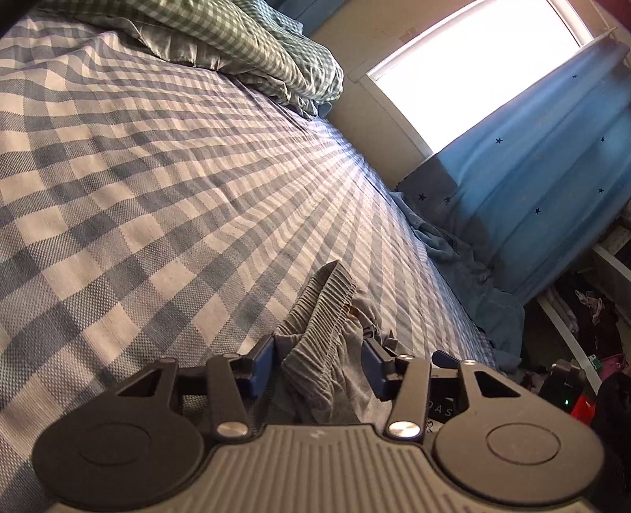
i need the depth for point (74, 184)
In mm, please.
Roughly 108 millimetres
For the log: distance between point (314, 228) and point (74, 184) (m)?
Roughly 0.250 metres
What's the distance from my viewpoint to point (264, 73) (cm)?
Roughly 49.4 centimetres
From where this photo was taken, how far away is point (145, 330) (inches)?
Roughly 4.2 inches
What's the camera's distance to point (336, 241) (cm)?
Roughly 35.2 centimetres
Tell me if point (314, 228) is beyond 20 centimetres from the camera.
Yes
